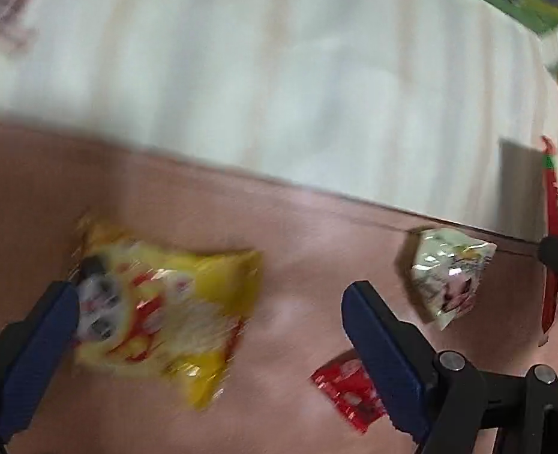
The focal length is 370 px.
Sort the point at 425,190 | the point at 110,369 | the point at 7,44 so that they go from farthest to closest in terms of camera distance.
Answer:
the point at 425,190
the point at 110,369
the point at 7,44

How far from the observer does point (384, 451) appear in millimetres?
234

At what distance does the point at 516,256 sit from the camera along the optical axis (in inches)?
9.16

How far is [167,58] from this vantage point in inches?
6.41

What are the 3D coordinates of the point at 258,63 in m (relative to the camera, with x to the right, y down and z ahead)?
(-0.008, -0.083, 0.175)

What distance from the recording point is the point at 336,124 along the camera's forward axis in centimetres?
18.8

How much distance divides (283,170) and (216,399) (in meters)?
0.132

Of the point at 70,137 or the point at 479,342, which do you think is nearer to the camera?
the point at 70,137

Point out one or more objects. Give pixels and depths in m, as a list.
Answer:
- white packet [449, 278]: 0.215 m
- cream striped cover [236, 44]: 0.172 m
- small red packet [347, 389]: 0.212 m
- yellow snack bag [164, 314]: 0.176 m

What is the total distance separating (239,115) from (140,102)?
5.0cm

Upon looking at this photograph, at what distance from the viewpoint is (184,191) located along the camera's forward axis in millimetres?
174

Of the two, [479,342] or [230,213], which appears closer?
[230,213]

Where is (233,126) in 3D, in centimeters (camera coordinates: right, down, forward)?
(-2.2, -4.9, 17.5)

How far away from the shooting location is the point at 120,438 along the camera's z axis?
179 millimetres

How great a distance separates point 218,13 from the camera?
0.168m

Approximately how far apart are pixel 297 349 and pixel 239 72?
0.153 metres

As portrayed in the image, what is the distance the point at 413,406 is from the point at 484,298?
194mm

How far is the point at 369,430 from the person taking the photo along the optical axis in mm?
225
